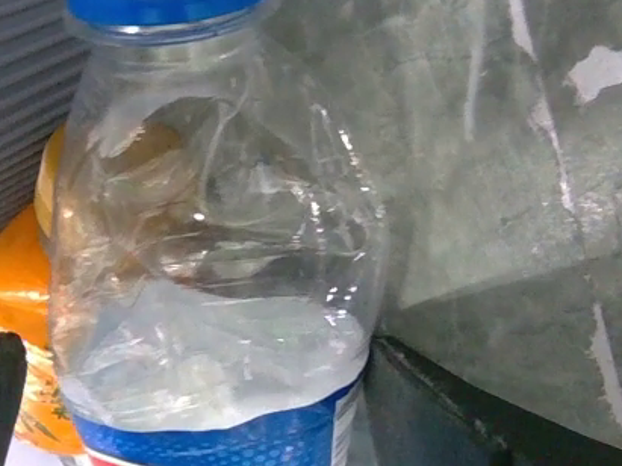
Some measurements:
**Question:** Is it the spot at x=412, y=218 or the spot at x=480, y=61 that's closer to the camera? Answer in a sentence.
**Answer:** Comparing the spot at x=412, y=218 and the spot at x=480, y=61, the smaller distance from the camera belongs to the spot at x=480, y=61.

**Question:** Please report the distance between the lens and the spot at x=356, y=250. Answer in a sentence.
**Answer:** The camera is separated from the spot at x=356, y=250 by 12.0 cm.

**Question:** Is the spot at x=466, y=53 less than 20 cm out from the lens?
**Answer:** Yes.

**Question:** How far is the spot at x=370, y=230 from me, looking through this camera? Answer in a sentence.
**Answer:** In camera coordinates, the spot at x=370, y=230 has a depth of 12.5 cm.

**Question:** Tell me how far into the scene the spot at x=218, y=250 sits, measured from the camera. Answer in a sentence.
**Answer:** The spot at x=218, y=250 sits 10.8 cm from the camera.

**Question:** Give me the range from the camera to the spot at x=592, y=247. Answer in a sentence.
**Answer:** Along the camera's viewing axis, the spot at x=592, y=247 is 10.6 cm out.

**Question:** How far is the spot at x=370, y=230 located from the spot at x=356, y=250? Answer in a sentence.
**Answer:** The real-world distance between the spot at x=370, y=230 and the spot at x=356, y=250 is approximately 0.7 cm.

